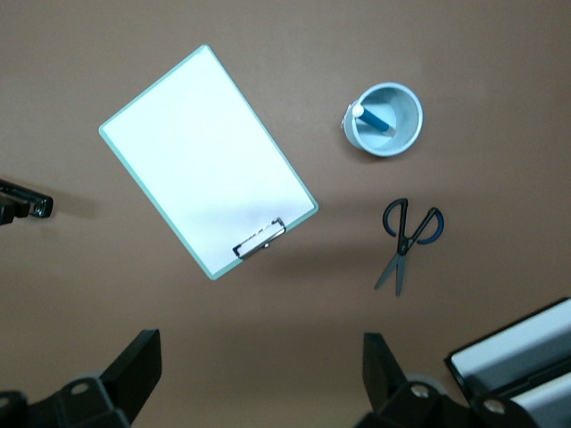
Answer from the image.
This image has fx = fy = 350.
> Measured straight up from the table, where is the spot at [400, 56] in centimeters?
0.0 centimeters
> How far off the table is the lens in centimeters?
55.4 centimeters
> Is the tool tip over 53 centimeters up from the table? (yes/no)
no
